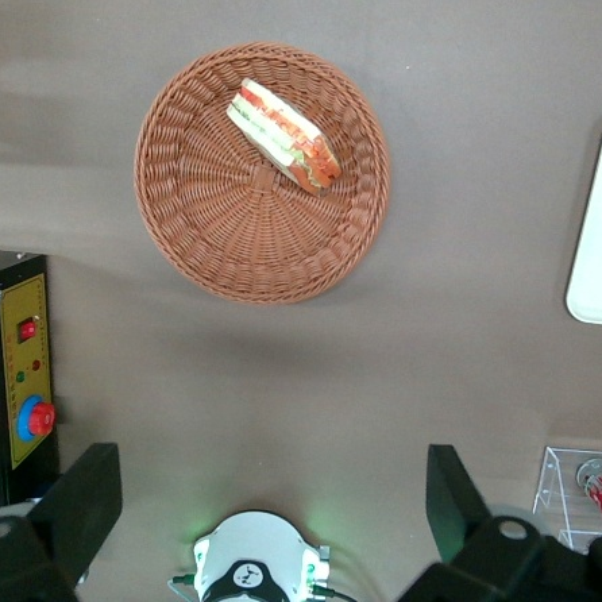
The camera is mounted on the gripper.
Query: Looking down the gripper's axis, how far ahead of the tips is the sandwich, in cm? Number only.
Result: 38.7
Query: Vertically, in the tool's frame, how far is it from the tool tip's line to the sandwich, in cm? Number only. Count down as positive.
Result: -13.9
